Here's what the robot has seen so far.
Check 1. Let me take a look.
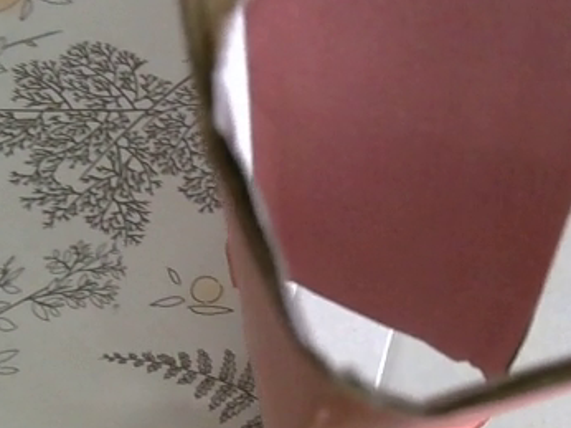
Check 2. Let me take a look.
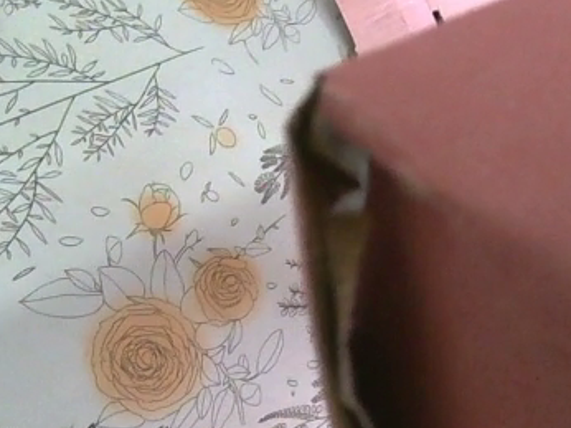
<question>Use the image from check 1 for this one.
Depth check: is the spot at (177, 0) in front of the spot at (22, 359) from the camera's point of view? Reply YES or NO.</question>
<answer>NO</answer>
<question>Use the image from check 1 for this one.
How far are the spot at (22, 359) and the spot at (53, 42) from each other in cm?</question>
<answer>Just about 8.7 cm.</answer>
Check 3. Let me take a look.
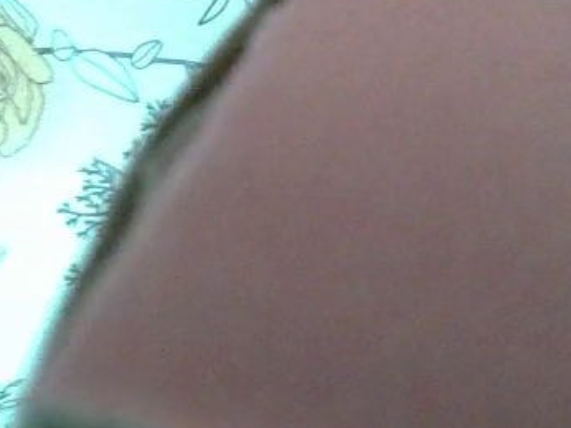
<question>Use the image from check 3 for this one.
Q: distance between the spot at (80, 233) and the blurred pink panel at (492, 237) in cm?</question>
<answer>Somewhere around 7.0 cm.</answer>
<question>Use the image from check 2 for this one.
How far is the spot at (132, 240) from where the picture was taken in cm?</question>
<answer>Somewhere near 24.3 cm.</answer>
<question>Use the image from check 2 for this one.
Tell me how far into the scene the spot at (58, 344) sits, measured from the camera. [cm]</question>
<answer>It's roughly 21.7 cm from the lens.</answer>
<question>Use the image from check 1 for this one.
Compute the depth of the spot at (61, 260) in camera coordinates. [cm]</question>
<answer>About 16.1 cm from the camera.</answer>
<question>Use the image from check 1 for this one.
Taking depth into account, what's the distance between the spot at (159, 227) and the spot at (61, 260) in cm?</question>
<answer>Close to 2.4 cm.</answer>
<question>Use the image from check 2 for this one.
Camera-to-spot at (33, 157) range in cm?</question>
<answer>I'd estimate 23.5 cm.</answer>
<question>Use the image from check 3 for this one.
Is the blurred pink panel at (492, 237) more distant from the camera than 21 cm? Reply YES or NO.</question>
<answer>NO</answer>
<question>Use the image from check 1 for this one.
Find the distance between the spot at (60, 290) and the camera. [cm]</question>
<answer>Somewhere near 15.8 cm.</answer>
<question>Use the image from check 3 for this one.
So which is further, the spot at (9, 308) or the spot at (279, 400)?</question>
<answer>Probably the spot at (9, 308).</answer>
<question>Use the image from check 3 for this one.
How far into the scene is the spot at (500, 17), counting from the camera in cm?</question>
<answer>About 10.8 cm.</answer>
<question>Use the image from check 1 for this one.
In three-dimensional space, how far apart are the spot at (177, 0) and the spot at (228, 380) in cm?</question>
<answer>Straight line: 11.2 cm.</answer>
